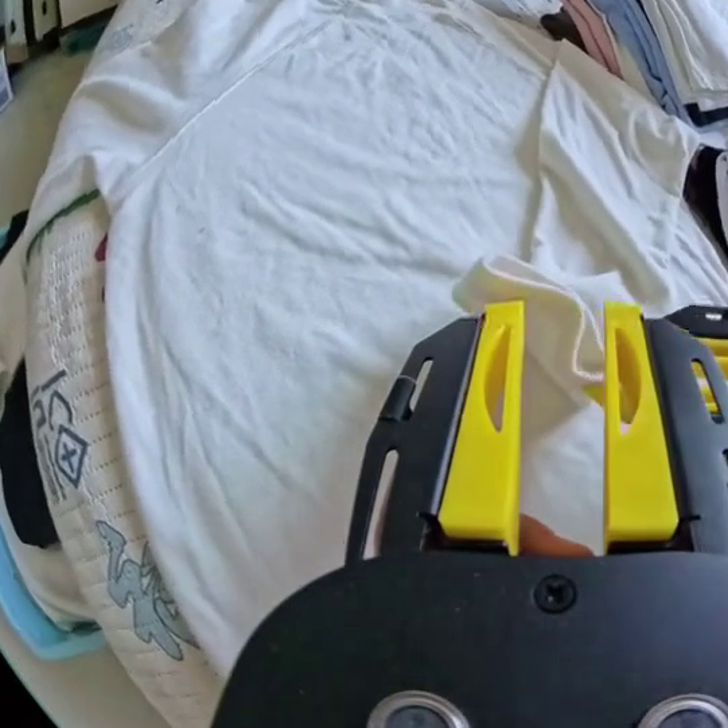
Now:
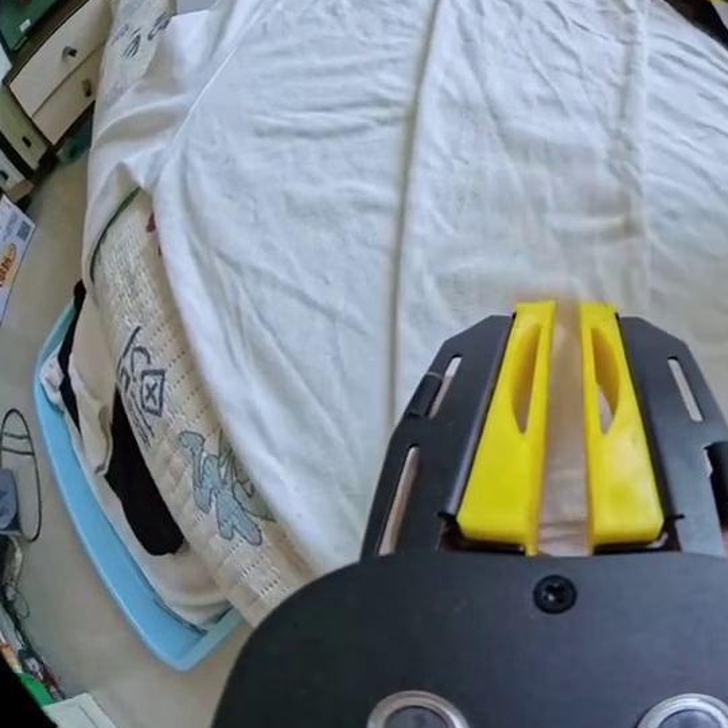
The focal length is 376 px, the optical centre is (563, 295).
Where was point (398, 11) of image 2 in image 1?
[430, 113]
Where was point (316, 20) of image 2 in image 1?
[344, 83]
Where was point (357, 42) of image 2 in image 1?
[377, 135]
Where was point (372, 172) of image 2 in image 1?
[358, 324]
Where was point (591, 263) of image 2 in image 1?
[553, 486]
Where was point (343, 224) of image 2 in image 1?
[314, 378]
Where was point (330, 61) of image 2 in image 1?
[344, 148]
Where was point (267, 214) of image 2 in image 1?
[231, 328]
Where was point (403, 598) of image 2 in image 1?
on the gripper
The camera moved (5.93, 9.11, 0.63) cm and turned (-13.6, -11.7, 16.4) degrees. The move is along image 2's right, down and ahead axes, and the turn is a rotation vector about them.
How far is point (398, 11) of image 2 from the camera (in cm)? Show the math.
Same point in image 1: (430, 113)
Lens distortion: too large to triangulate
Estimated depth ≈ 35.9 cm
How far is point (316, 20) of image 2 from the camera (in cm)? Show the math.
Same point in image 1: (344, 83)
Lens distortion: too large to triangulate
Estimated depth ≈ 33.4 cm
